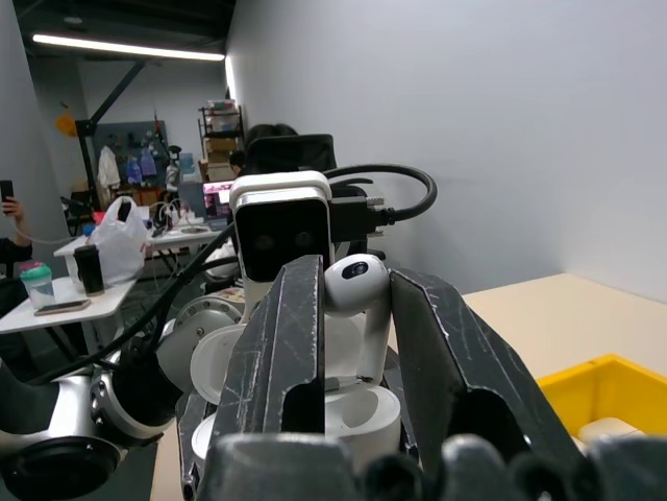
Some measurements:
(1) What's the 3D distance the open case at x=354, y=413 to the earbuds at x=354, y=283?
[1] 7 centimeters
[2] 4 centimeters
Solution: 2
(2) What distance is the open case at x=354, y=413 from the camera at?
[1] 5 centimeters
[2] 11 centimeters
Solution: 2
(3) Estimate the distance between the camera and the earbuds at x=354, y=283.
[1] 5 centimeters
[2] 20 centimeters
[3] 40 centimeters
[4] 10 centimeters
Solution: 4
